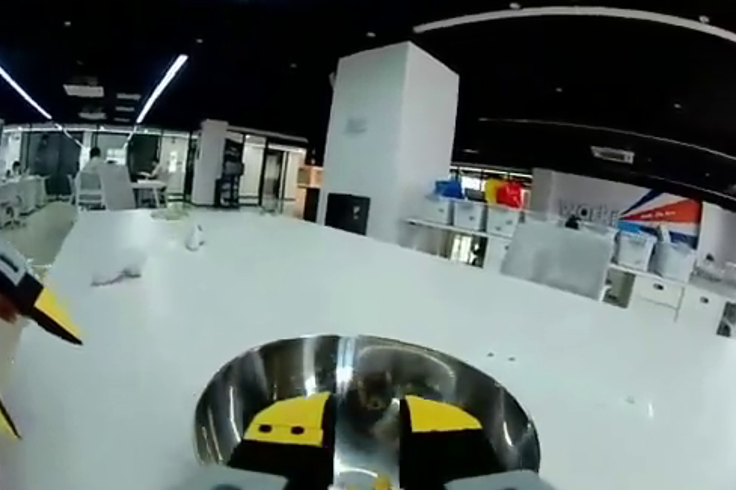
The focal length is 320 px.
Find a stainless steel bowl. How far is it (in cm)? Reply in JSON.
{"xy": [370, 371], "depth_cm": 23.0}
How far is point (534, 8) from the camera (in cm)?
188.0
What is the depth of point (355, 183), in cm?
324.1
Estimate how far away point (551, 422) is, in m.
0.269
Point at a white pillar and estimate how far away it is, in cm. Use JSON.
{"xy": [397, 95], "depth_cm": 287.7}
